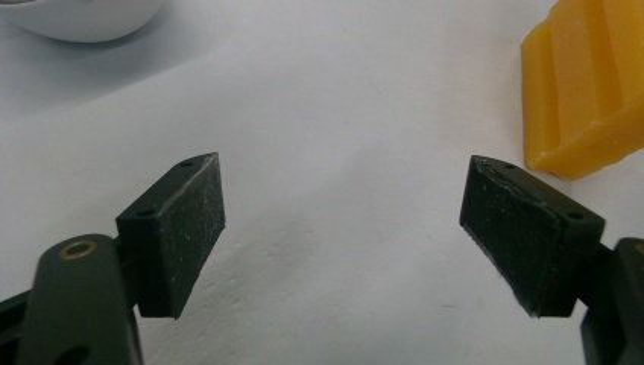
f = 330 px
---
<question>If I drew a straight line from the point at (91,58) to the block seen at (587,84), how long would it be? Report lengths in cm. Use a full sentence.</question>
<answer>The real-world distance between the point at (91,58) and the block seen at (587,84) is approximately 24.2 centimetres.</answer>
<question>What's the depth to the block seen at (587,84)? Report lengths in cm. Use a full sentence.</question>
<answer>The range from the camera to the block seen at (587,84) is 15.2 centimetres.</answer>
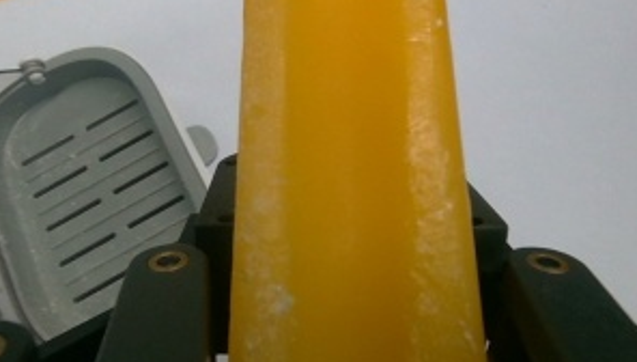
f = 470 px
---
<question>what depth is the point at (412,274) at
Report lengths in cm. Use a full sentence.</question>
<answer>By my estimate, the point at (412,274) is 6.9 centimetres from the camera.</answer>
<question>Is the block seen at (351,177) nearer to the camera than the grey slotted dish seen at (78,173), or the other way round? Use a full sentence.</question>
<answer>In this photo, of the grey slotted dish seen at (78,173) and the block seen at (351,177), the one closer to the camera is the block.</answer>
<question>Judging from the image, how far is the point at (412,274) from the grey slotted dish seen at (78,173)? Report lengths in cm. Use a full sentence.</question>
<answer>Going straight from the point at (412,274) to the grey slotted dish seen at (78,173) covers 16.7 centimetres.</answer>
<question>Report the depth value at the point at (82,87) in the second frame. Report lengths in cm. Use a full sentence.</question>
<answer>From the lens, the point at (82,87) in the second frame is about 20.0 centimetres away.</answer>
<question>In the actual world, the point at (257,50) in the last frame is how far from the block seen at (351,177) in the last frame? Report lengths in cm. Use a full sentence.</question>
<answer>From the point at (257,50) in the last frame to the block seen at (351,177) in the last frame it is 2.8 centimetres.</answer>
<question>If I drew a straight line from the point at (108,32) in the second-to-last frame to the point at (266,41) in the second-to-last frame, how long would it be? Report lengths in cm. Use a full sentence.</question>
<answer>Measured in 3D, the distance from the point at (108,32) in the second-to-last frame to the point at (266,41) in the second-to-last frame is 7.9 centimetres.</answer>
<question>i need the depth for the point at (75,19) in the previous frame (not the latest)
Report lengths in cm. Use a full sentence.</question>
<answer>The point at (75,19) in the previous frame (not the latest) sits 13.9 centimetres from the camera.</answer>
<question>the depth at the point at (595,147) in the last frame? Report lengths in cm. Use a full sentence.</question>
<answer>The camera sees the point at (595,147) in the last frame at a depth of 28.4 centimetres.</answer>
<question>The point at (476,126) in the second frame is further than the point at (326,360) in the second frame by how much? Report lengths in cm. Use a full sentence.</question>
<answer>The front-to-back separation from the point at (326,360) in the second frame back to the point at (476,126) in the second frame is 21.0 centimetres.</answer>
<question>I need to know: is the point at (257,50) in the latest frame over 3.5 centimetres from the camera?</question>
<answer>Yes.</answer>
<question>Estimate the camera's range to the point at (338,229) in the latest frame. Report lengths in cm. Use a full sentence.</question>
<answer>By my estimate, the point at (338,229) in the latest frame is 7.1 centimetres from the camera.</answer>
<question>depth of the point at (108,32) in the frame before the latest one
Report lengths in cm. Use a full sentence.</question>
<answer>The camera's distance to the point at (108,32) in the frame before the latest one comes out to 15.7 centimetres.</answer>
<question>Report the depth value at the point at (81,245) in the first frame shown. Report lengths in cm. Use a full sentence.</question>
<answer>The camera sees the point at (81,245) in the first frame shown at a depth of 7.0 centimetres.</answer>
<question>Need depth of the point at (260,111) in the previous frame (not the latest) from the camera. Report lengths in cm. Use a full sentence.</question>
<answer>Measured from the camera, the point at (260,111) in the previous frame (not the latest) is 16.9 centimetres away.</answer>
